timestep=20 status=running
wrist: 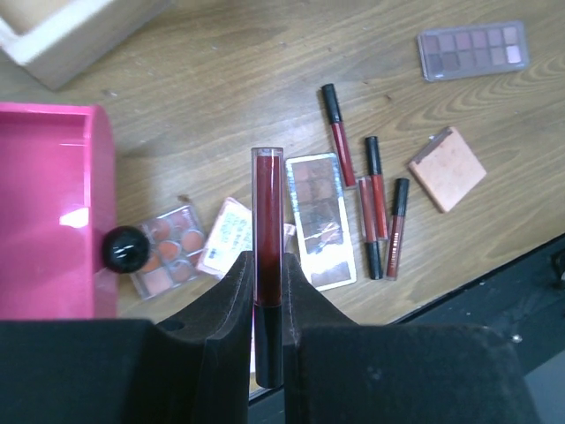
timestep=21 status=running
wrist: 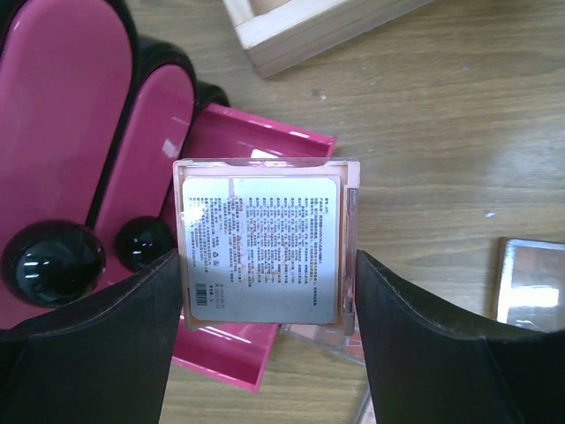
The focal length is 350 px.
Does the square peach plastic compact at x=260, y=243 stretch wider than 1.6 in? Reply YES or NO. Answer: YES
